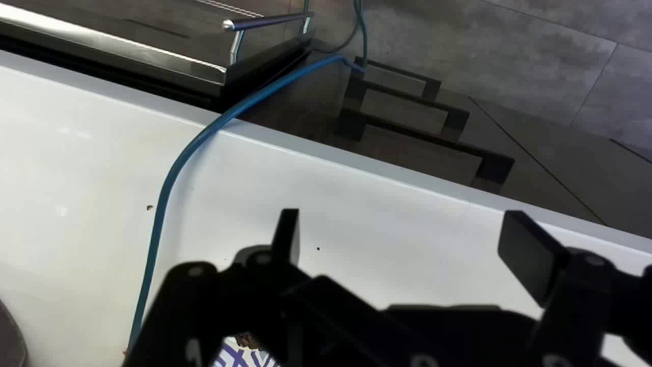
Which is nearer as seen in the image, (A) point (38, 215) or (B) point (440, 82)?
(A) point (38, 215)

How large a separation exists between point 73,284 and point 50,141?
0.610 feet

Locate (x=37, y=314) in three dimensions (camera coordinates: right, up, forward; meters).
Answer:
(-0.372, -0.167, 0.480)

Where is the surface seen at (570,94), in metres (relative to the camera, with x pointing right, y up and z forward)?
(0.993, 0.372, 1.536)

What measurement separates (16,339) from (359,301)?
1.929 feet

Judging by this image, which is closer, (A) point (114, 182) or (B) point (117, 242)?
(A) point (114, 182)

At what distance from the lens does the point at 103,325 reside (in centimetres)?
47.6

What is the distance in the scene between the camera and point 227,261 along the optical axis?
0.411 meters

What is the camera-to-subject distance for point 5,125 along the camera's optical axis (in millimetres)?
362

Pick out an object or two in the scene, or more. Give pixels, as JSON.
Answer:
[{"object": "blue cord", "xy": [162, 204]}]

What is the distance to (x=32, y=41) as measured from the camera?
0.372 metres

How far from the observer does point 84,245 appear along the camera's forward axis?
16.50 inches

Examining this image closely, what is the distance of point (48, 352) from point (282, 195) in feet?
1.401

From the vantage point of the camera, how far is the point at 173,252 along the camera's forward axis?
411mm

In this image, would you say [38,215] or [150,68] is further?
[38,215]

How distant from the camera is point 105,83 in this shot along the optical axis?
1.150 feet

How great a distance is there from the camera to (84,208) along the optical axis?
39.7 centimetres

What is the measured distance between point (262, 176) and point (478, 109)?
150.3 centimetres
